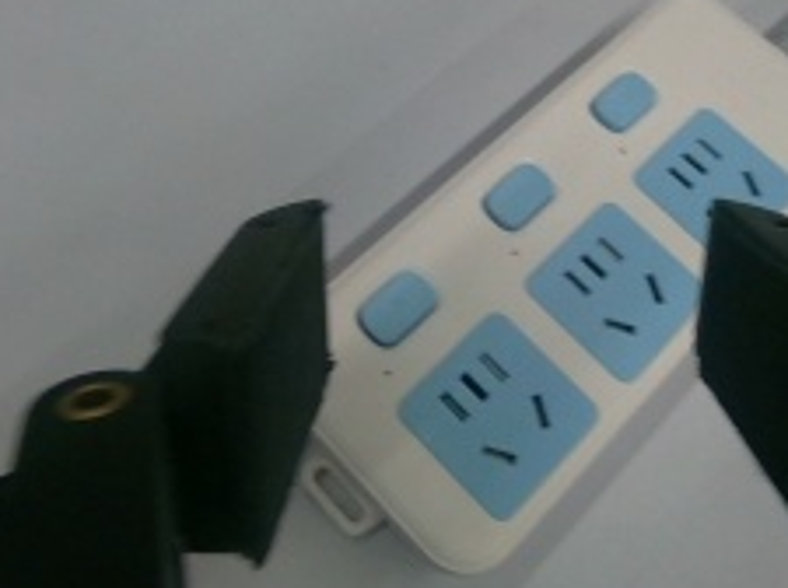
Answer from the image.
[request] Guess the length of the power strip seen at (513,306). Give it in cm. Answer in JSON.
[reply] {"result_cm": 17.4}
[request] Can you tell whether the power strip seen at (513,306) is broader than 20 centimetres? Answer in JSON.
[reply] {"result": false}
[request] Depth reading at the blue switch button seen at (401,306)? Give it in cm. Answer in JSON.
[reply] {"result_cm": 17.7}
